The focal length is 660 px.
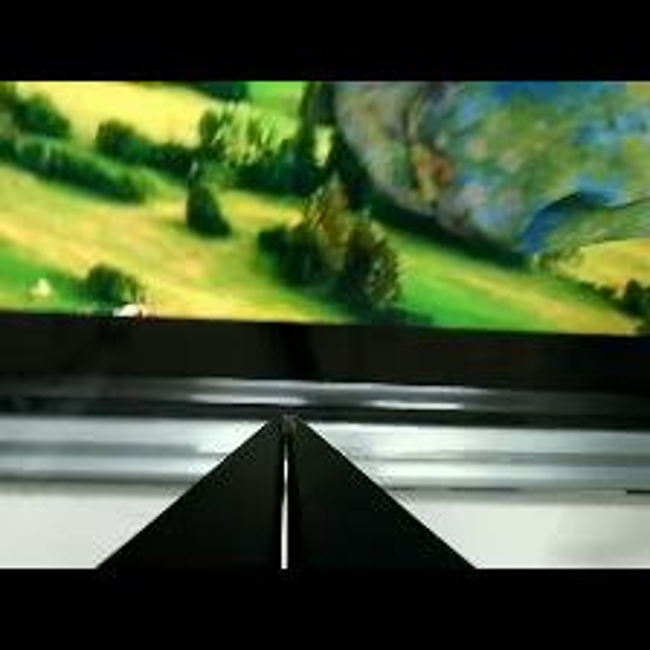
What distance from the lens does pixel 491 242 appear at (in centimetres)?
37.0

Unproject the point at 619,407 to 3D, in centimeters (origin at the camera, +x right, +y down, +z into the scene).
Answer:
(20.9, 2.9, 41.4)

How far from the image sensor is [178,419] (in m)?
0.406

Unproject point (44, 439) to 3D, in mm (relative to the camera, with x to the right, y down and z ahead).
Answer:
(-145, 48, 407)

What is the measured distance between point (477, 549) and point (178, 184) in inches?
11.72

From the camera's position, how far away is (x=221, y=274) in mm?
367

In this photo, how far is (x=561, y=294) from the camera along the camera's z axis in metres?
0.379

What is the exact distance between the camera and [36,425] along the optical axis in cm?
40.4

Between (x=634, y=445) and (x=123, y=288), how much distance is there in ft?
1.074

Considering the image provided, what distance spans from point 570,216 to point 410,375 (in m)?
0.126

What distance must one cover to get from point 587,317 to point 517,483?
0.115 metres

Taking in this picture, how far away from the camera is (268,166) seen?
352 millimetres

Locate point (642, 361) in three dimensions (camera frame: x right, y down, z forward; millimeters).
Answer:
(218, 0, 404)

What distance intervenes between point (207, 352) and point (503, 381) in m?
0.181

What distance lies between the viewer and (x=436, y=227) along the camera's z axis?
0.366 metres

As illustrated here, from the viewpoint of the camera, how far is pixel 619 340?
1.309 ft

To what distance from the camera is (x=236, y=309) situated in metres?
0.373

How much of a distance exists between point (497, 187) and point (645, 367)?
0.149 metres
